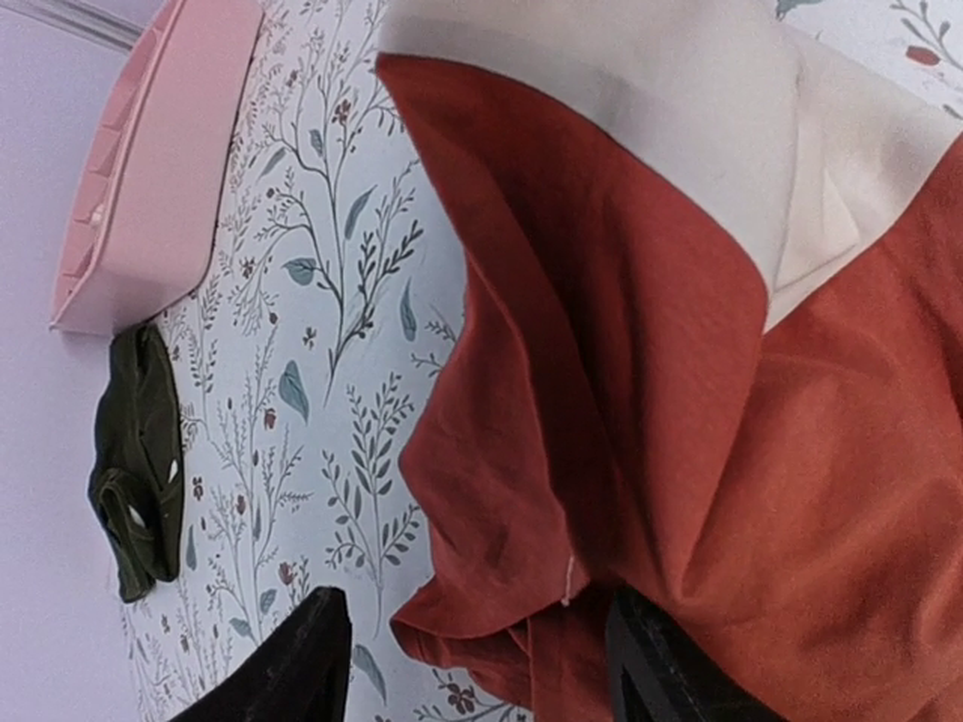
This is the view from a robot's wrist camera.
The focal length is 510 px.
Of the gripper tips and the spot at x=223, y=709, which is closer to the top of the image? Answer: The gripper tips.
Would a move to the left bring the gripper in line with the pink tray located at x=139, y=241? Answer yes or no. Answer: Yes.
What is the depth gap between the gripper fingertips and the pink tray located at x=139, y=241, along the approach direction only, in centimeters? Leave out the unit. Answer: 21
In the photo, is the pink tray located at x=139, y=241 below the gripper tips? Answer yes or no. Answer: No.
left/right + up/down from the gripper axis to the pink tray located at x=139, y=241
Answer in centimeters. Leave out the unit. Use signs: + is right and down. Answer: (-21, -4)
